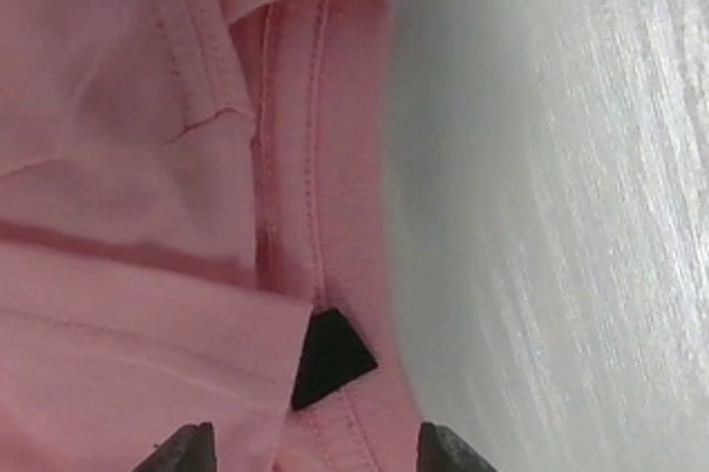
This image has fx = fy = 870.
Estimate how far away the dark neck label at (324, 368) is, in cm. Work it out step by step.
Physical size ≈ 1.3 cm
Opposite edges: (306, 336), (337, 390)
Size in pixels = √((337 - 306)² + (390 - 336)²) = 62 px
Distance from the camera = focal length × physical size / size in pixels = 870 × 1.3 / 62 = 18.2 cm
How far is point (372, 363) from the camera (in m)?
0.180
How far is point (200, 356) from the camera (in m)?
0.187
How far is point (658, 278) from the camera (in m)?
0.166
